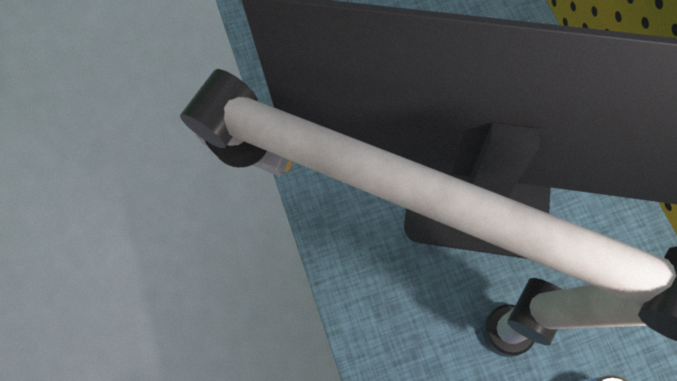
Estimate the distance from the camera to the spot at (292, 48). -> 66.3 centimetres.
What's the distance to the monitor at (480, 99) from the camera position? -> 69.9 centimetres.
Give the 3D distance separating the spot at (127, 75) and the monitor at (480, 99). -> 149.7 centimetres.
